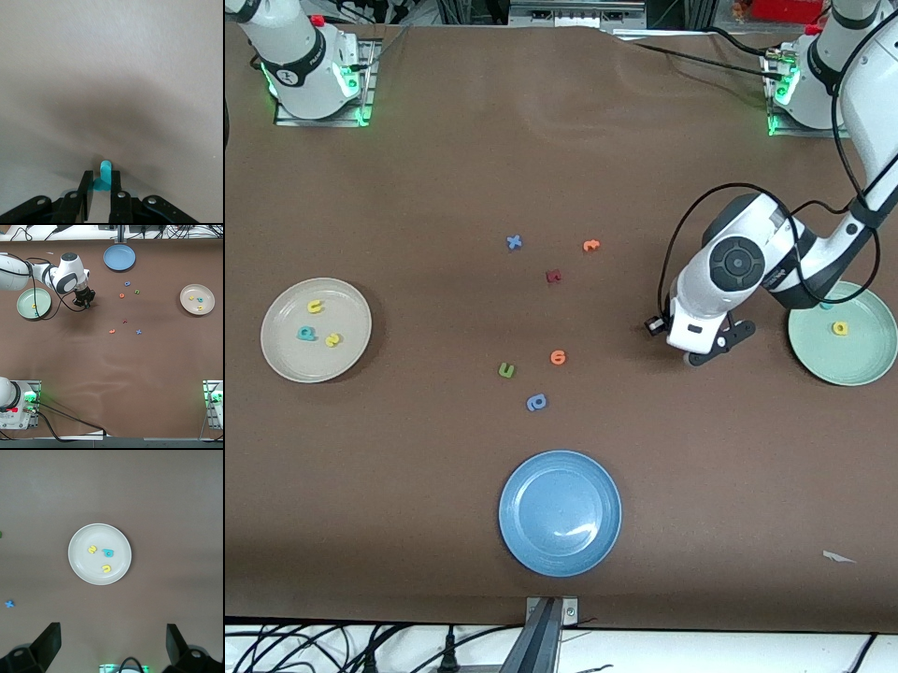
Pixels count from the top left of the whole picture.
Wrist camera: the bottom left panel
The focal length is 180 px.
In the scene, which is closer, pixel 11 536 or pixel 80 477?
pixel 80 477

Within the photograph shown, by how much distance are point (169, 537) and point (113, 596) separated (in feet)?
0.898

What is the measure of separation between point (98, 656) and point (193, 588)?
0.445 metres

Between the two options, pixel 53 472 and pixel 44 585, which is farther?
pixel 44 585

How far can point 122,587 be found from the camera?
61.5cm

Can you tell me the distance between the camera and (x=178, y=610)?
61.1 centimetres

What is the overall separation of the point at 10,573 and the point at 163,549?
52.8 centimetres

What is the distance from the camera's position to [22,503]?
58.3 cm

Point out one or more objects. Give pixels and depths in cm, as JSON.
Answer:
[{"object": "beige plate", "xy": [99, 553], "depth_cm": 58.7}]

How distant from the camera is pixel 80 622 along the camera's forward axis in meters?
0.672

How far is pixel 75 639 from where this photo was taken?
69.4 centimetres

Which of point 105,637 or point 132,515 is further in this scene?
point 105,637

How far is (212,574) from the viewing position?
56.4cm

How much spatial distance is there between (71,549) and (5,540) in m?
0.231

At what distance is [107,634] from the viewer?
67.2 cm

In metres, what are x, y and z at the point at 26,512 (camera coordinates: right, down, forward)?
(-0.268, -0.156, 0.589)

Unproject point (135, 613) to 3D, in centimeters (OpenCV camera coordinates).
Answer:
(8.4, 18.6, 63.5)

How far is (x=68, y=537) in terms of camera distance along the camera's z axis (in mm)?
594
